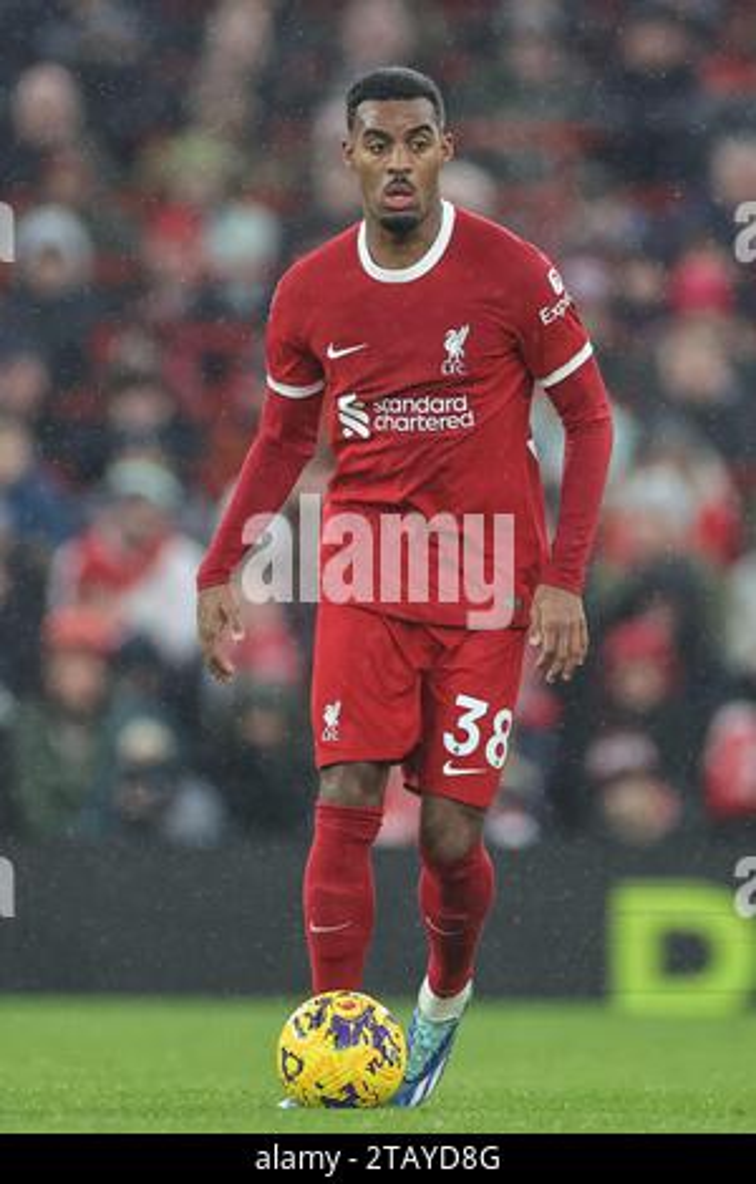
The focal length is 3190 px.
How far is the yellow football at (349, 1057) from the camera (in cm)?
694.9
